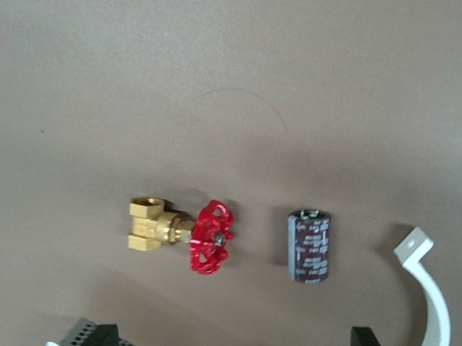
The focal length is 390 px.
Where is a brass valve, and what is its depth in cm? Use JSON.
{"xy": [157, 227], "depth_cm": 27.4}
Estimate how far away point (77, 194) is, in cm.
29.6
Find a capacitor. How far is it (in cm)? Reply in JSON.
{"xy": [309, 224], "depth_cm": 26.6}
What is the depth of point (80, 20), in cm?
26.7
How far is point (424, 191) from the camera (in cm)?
28.7
